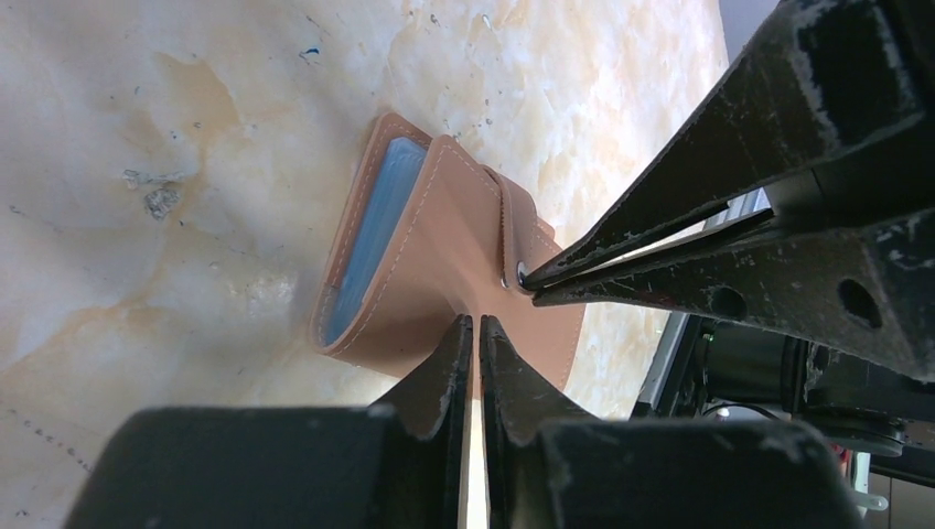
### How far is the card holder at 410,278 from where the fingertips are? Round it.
Something like 1 inch.

